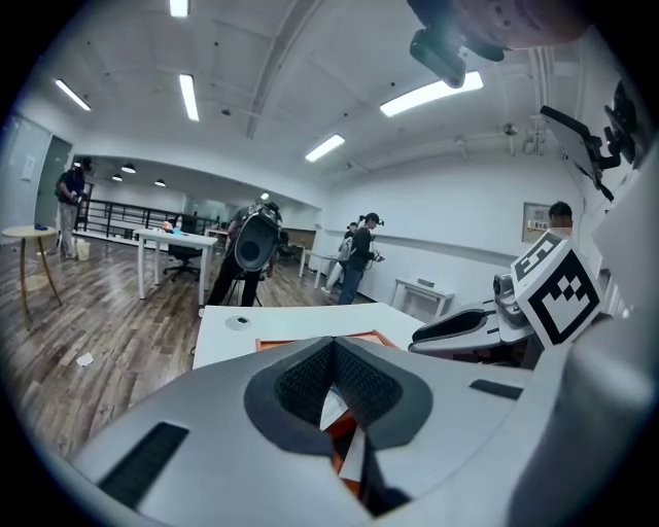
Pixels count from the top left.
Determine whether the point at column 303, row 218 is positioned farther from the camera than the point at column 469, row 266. Yep.
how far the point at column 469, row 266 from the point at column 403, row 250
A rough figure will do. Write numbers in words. Four feet.
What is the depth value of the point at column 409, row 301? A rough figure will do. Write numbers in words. Eight feet.
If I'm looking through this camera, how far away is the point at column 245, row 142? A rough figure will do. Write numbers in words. Ten feet.
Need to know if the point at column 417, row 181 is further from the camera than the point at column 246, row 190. Nope.
